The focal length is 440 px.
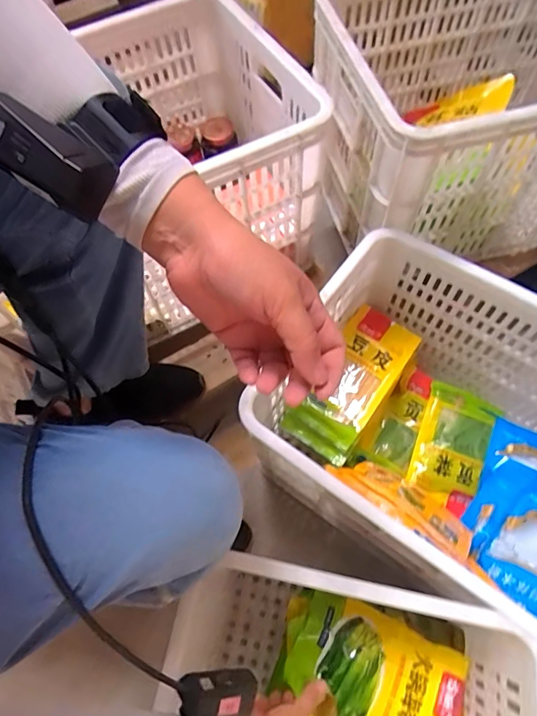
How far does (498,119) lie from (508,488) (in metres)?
0.483

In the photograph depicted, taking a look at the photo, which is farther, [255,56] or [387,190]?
[255,56]

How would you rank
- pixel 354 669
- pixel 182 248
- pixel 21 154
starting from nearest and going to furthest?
1. pixel 21 154
2. pixel 182 248
3. pixel 354 669

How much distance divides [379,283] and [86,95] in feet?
1.763

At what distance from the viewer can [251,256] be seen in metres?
0.243

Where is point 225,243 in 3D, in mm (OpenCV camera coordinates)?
(-23, -63, 242)

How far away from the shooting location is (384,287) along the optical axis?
70.9 centimetres

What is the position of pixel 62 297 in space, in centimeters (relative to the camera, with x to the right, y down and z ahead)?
(-18.4, -5.4, 39.5)

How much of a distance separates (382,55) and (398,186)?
318 mm

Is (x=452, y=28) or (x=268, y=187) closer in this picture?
(x=268, y=187)

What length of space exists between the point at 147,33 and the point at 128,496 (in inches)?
28.34

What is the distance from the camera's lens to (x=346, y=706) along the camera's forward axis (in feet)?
1.712

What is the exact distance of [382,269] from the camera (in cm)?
67.2

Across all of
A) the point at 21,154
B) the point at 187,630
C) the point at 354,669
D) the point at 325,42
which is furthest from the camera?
the point at 325,42

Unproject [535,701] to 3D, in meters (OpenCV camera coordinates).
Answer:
(0.249, 0.321, 0.412)

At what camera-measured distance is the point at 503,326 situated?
61.9 cm

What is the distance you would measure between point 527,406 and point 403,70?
60.4 centimetres

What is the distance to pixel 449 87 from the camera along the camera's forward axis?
0.800 metres

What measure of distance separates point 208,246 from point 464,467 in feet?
2.125

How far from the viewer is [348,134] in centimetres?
63.9

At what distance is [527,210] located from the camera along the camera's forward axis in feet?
2.162

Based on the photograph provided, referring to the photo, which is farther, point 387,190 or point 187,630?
point 387,190

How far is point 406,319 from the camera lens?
747 mm
